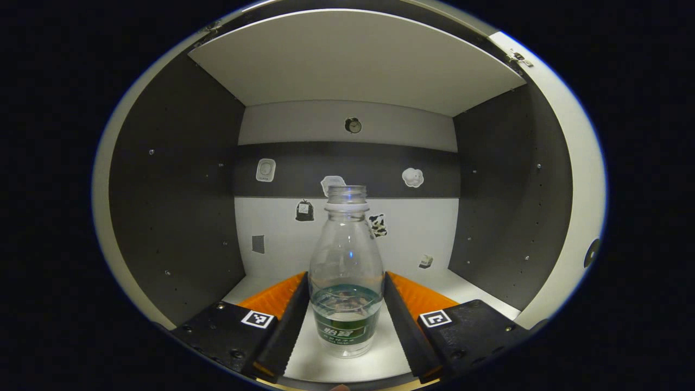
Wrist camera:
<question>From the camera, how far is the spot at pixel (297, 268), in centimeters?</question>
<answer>32.0 cm</answer>
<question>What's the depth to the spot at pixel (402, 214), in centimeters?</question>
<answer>32.8 cm</answer>
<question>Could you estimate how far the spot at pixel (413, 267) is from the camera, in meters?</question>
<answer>0.346 m</answer>
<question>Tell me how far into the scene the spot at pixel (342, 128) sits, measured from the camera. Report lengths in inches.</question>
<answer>12.2 in</answer>
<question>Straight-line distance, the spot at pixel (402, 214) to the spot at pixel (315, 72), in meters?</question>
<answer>0.336 m</answer>
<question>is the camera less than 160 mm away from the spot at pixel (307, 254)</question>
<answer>no</answer>
